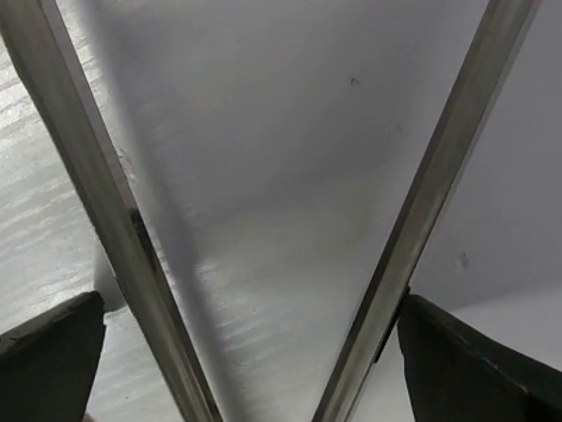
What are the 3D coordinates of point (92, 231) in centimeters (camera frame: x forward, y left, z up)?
(14.0, 4.9, -0.5)

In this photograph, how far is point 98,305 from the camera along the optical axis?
0.145 metres

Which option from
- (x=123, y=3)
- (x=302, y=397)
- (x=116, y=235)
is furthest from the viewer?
(x=302, y=397)

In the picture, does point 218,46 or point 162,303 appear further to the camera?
point 162,303

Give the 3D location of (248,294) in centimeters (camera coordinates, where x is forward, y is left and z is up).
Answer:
(14.8, 0.9, -2.3)

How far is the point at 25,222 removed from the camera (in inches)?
5.50

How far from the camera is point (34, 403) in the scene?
105mm

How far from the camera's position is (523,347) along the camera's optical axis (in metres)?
0.155

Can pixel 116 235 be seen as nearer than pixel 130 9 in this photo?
No

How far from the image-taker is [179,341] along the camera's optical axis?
0.502ft

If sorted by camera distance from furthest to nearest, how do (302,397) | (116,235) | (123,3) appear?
(302,397) > (116,235) > (123,3)

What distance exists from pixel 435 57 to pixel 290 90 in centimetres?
3.3

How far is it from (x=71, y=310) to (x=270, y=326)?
53mm

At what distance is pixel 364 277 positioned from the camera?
0.479 ft

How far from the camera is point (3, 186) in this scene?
0.136 metres

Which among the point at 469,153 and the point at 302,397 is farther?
the point at 302,397

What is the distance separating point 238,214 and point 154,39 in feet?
0.149

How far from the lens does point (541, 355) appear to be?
15.6cm

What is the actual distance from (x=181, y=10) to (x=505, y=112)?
76mm

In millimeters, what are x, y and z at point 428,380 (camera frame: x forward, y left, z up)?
(121, -33, -38)

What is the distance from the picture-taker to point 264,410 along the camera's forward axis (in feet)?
0.543

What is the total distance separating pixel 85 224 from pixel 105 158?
19 millimetres

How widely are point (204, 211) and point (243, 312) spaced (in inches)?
1.25
